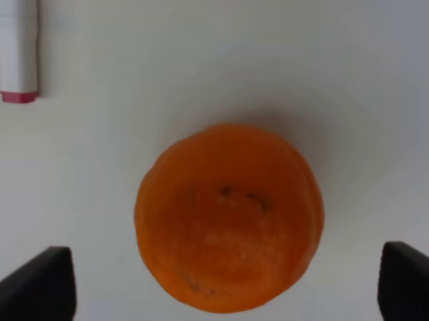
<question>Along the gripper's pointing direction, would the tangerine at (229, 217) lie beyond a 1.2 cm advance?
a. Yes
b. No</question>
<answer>a</answer>
